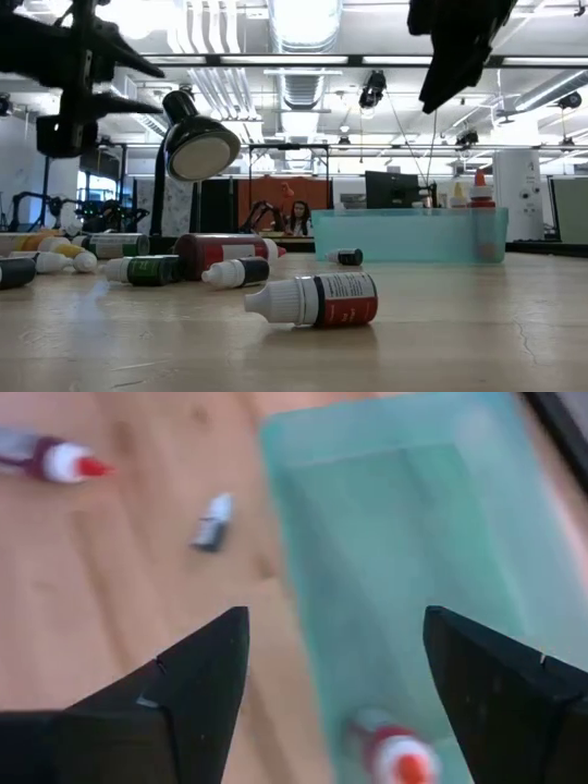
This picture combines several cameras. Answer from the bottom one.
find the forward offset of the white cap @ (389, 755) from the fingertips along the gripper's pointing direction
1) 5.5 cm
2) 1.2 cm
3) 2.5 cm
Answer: 1
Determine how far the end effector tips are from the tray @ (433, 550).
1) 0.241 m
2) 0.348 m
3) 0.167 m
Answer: 1
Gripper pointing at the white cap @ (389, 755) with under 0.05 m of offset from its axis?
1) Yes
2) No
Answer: 2
